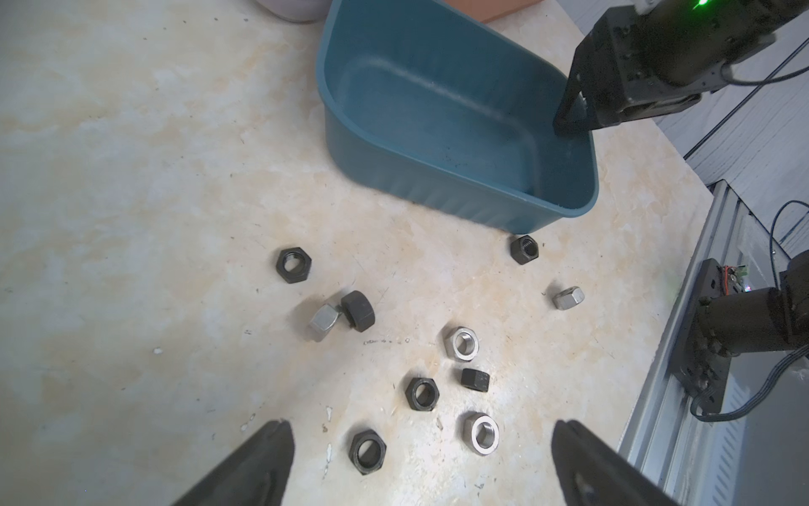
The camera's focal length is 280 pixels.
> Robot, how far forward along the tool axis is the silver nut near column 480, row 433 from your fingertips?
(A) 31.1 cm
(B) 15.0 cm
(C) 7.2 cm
C
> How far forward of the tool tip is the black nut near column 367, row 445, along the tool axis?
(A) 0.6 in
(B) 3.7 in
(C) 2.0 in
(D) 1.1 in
C
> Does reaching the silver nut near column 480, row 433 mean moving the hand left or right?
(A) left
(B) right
B
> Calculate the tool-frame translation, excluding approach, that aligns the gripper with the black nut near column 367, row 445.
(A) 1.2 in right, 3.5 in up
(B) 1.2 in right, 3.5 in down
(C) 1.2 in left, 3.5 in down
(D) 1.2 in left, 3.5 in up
C
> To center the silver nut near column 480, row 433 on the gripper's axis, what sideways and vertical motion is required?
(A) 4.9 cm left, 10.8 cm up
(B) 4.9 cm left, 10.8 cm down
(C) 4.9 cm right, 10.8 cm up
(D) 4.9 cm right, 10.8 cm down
D
